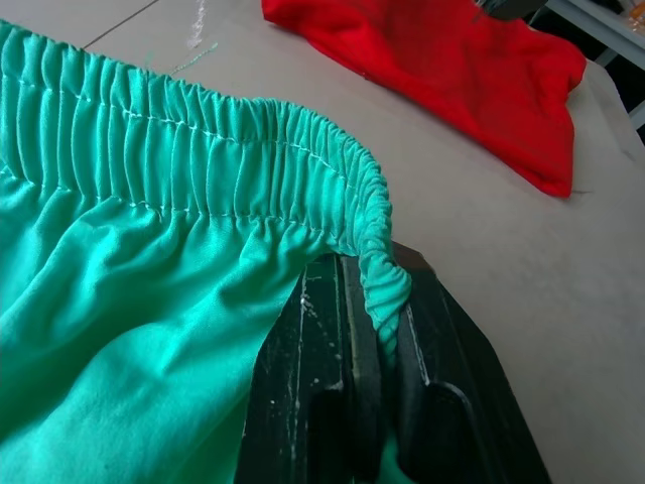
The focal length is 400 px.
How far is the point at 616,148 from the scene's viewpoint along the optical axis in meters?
0.334

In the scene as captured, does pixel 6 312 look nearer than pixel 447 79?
Yes

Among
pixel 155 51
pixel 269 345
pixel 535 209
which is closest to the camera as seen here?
pixel 269 345

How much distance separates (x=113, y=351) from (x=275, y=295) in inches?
1.42

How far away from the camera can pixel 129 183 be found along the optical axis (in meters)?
0.100

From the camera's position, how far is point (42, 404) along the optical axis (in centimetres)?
7.4

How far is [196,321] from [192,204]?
1.28 inches

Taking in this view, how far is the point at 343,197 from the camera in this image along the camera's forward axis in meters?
0.096

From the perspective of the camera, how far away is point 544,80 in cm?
34.9

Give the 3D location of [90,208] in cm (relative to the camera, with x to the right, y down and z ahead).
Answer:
(-6.0, -0.8, 10.0)

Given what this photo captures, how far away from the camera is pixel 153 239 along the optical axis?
0.097 m

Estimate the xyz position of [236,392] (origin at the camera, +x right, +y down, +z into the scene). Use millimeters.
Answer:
(-17, 29, 75)

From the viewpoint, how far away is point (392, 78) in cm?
24.3

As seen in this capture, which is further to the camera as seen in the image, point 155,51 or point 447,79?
point 447,79

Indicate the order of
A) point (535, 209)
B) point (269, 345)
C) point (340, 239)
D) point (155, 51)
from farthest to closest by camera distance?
point (535, 209) > point (155, 51) > point (340, 239) > point (269, 345)

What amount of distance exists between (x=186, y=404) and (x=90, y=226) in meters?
0.051

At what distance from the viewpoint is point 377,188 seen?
8.2cm

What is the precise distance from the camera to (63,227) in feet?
0.308

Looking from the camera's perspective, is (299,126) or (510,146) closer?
(299,126)

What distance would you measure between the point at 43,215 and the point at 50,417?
0.150ft

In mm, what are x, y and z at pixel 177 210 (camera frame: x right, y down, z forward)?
(-37, -8, 101)

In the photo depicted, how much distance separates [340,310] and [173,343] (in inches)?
1.52
